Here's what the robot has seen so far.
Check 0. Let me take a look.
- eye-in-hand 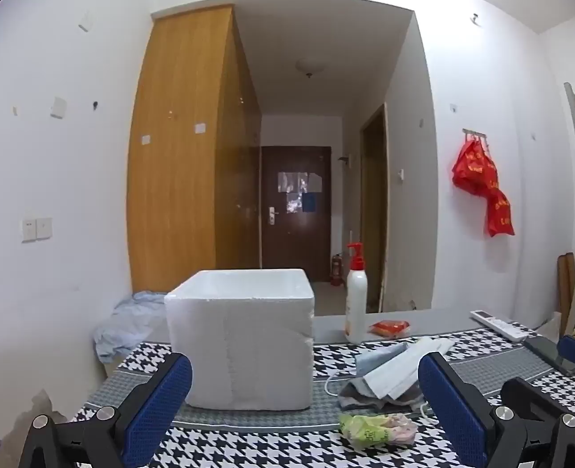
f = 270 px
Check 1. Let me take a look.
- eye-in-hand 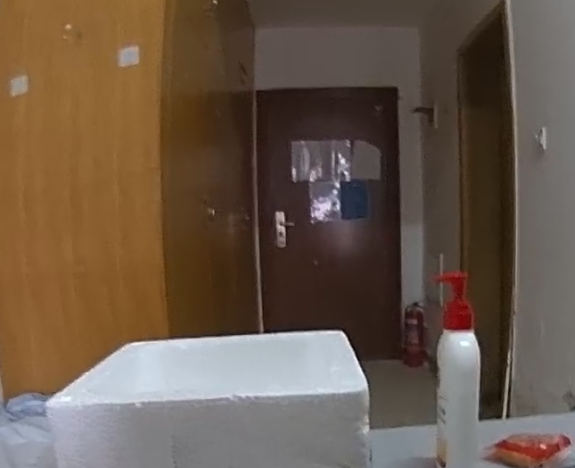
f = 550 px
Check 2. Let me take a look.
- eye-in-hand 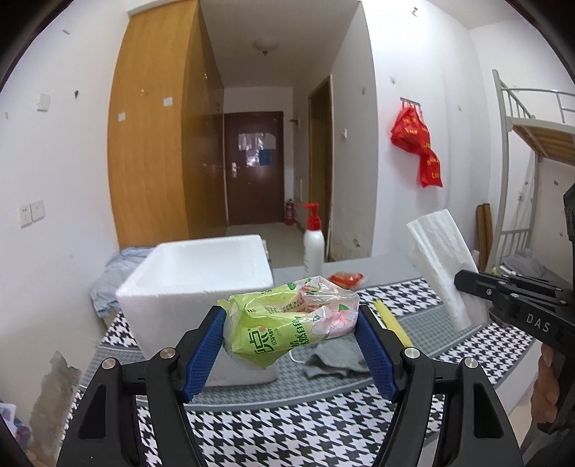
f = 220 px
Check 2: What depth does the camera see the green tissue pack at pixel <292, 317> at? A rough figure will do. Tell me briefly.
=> Depth: 0.1 m.
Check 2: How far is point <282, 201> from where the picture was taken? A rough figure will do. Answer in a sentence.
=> It's 3.9 m away.
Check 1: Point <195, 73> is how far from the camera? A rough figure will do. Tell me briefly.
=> About 2.0 m.
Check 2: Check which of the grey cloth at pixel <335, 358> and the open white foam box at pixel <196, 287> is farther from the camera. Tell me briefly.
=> Probably the grey cloth.
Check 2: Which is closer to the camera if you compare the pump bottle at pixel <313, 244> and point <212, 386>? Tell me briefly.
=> Going with point <212, 386>.
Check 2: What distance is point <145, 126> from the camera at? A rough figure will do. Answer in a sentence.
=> It's 1.0 m away.
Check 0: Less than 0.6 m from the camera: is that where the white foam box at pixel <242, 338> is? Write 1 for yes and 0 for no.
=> 1
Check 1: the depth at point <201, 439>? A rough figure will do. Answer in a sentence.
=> I'd estimate 0.3 m.
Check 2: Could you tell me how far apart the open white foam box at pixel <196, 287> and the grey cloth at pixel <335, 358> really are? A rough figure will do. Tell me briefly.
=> Looks like 0.2 m.
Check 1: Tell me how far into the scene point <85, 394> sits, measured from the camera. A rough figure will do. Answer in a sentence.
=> I'd say 0.3 m.
